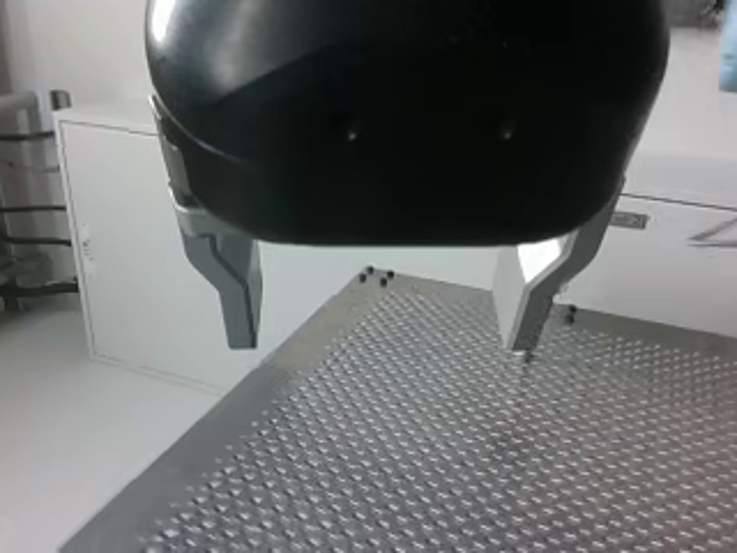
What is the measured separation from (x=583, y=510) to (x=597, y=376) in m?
0.217

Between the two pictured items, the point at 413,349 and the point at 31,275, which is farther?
the point at 31,275

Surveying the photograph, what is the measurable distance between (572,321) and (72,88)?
1622 millimetres

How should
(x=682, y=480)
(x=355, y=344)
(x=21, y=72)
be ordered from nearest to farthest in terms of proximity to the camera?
1. (x=682, y=480)
2. (x=355, y=344)
3. (x=21, y=72)

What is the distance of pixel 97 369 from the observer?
196.8cm

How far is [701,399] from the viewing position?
0.718 meters

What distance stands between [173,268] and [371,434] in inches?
48.11

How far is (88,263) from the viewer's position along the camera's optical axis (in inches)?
72.51

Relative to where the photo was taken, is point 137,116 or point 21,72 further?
point 21,72

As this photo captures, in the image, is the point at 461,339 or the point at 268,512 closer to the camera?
the point at 268,512

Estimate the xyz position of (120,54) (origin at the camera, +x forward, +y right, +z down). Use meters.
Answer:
(1.841, -0.654, -0.587)

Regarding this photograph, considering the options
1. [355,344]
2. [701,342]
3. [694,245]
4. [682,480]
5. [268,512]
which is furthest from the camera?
[694,245]

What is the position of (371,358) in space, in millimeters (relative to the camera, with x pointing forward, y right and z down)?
(757, 4, 89)

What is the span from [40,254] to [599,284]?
1.738 meters

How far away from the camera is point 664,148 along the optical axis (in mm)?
1495

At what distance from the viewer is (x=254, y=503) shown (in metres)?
0.541

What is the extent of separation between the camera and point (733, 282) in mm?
1266

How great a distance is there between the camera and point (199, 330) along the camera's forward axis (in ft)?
5.870

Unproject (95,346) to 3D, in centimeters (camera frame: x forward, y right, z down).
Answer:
(195.5, -77.8, 20.0)

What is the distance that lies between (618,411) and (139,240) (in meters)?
1.354

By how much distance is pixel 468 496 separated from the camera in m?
0.565

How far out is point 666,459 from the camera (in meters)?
0.627

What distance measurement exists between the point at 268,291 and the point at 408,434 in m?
1.067
